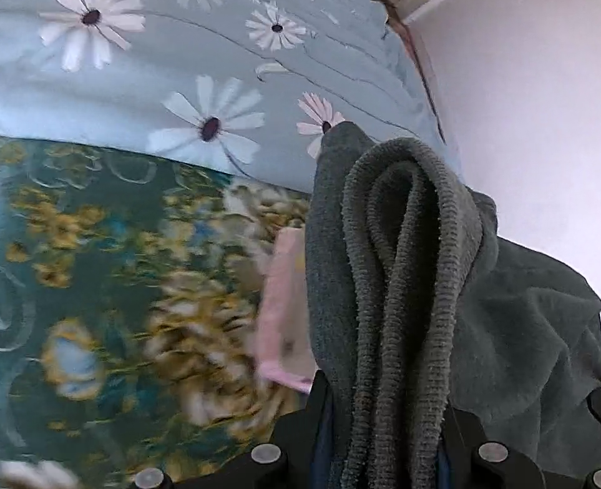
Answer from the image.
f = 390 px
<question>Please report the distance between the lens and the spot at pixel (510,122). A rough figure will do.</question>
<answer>About 198 cm.</answer>
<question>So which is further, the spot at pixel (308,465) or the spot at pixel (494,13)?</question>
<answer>The spot at pixel (494,13).</answer>
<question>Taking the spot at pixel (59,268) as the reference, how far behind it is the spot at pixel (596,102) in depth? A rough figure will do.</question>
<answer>About 109 cm.</answer>
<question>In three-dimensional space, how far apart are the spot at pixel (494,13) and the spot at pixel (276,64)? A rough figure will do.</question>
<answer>About 242 cm.</answer>
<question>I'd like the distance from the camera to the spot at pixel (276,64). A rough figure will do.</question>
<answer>About 70 cm.</answer>
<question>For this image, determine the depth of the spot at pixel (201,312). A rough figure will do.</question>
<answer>About 48 cm.</answer>
